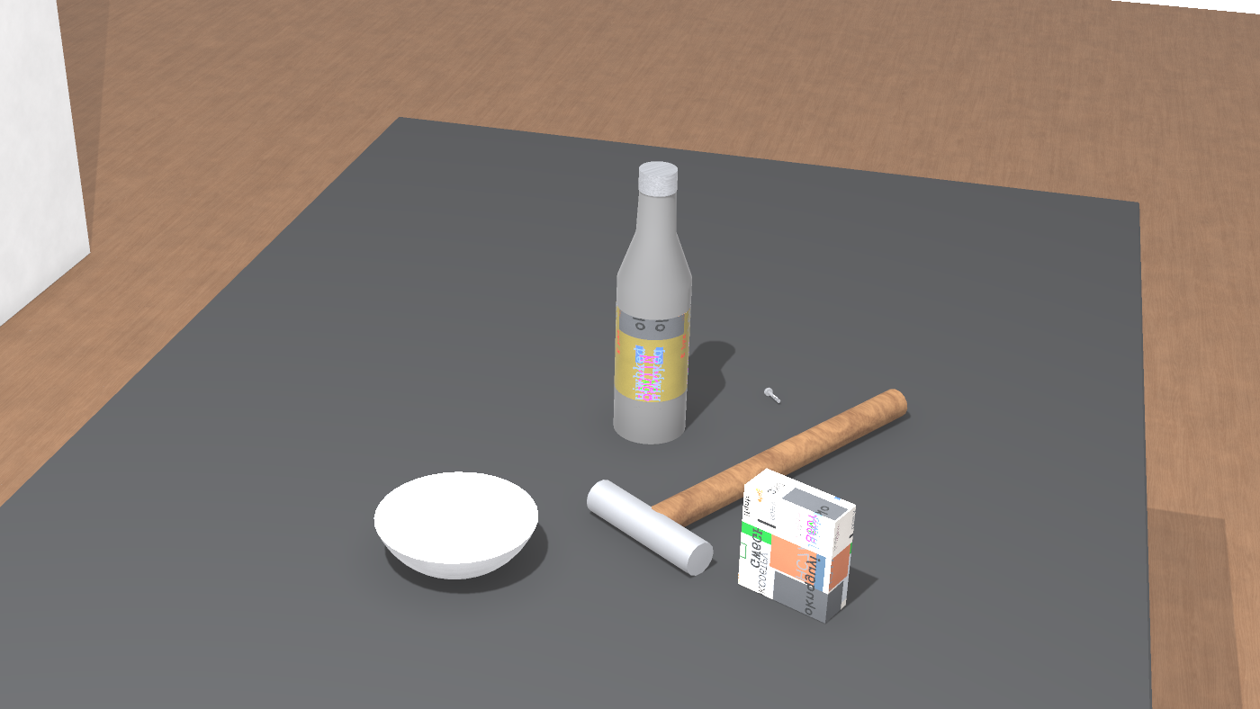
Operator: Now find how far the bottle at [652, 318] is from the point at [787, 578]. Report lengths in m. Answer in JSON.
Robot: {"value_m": 0.25}
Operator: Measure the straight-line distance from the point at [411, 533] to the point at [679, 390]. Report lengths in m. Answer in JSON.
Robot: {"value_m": 0.26}
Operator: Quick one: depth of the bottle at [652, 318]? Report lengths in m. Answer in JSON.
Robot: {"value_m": 1.38}
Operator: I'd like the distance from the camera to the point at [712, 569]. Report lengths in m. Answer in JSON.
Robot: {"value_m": 1.28}
